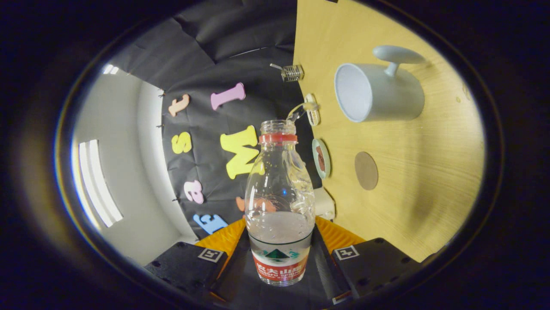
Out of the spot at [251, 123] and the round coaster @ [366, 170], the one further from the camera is the spot at [251, 123].
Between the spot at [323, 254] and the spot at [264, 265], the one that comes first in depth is the spot at [323, 254].
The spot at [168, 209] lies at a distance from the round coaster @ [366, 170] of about 204.7 cm.
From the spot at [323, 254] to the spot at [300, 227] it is 3.1 cm.
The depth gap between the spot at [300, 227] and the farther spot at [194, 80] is 80.3 cm.
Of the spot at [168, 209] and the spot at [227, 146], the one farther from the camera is the spot at [168, 209].
